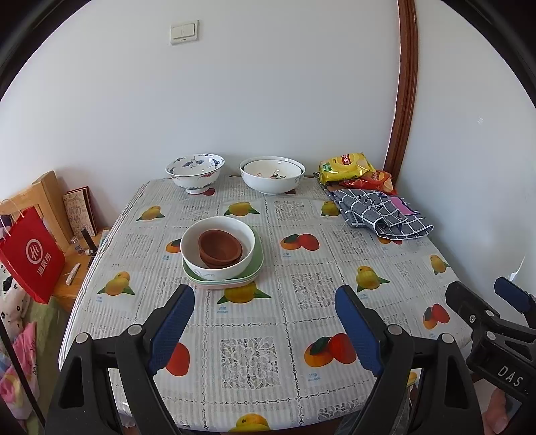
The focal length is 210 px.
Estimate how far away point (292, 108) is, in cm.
59.3
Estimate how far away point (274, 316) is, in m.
0.303
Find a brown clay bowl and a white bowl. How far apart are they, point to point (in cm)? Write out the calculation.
Brown clay bowl: at (220, 250), depth ≈ 33.7 cm
White bowl: at (235, 227), depth ≈ 36.6 cm
Gap in the image plane ≈ 4.4 cm
Depth gap = 36.6 - 33.7 = 2.9 cm
Straight-line distance = sqrt(gap in the image plane^2 + depth gap^2) = sqrt(4.4^2 + 2.9^2) = 5.3 cm
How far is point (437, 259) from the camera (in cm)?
40.0
